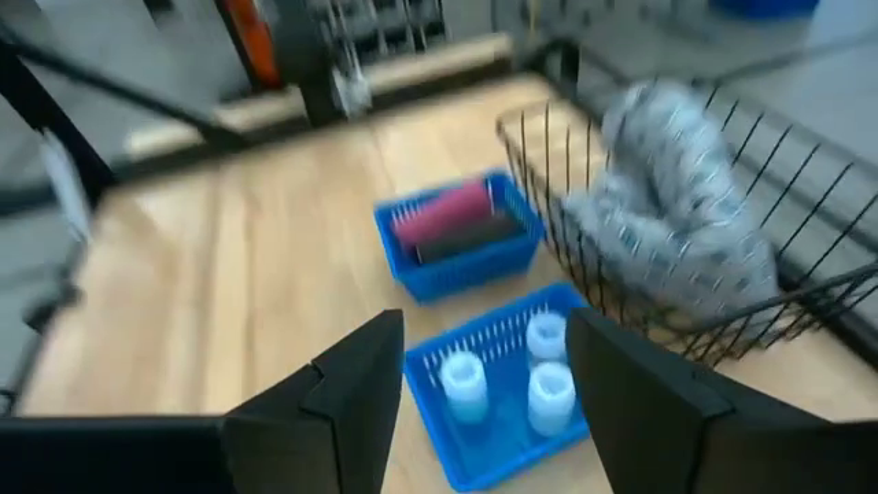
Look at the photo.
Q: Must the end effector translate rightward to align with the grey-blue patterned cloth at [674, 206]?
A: Yep
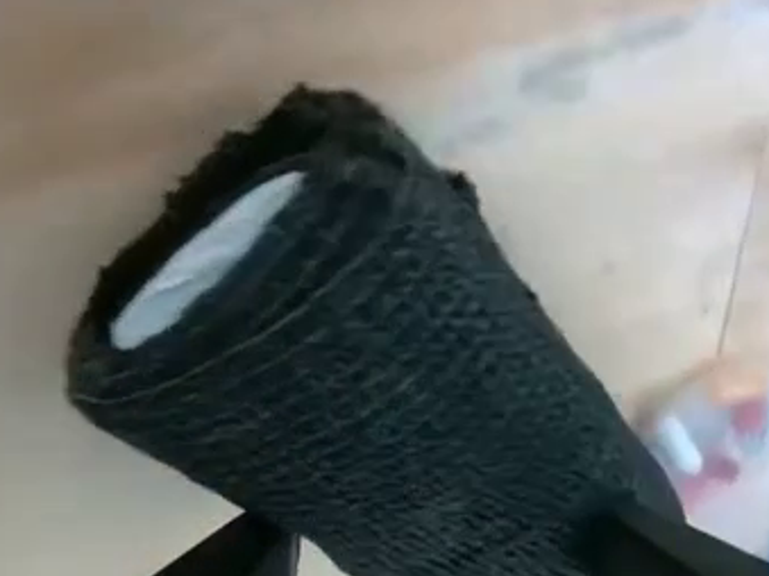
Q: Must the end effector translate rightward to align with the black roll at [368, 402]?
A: Nope
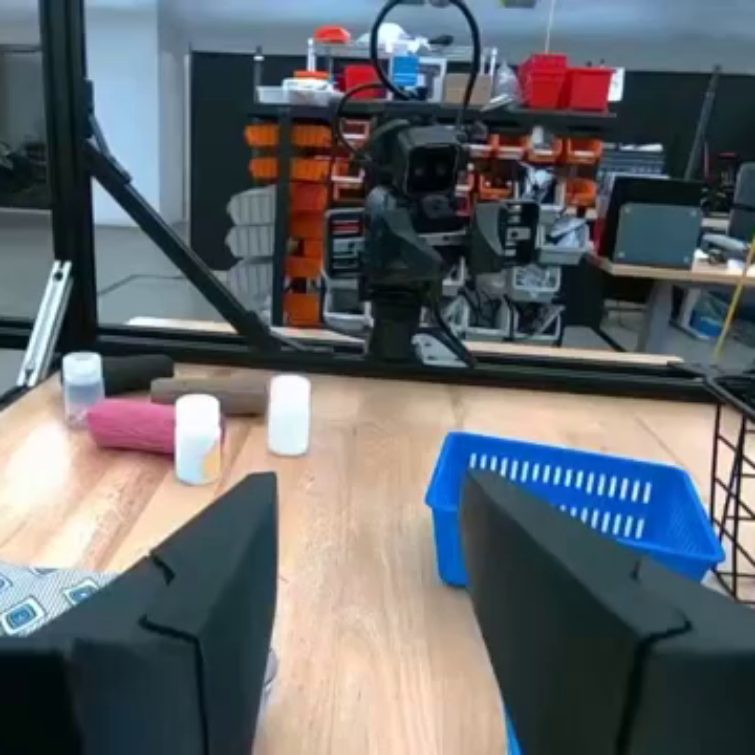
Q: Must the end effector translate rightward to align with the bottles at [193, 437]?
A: Nope
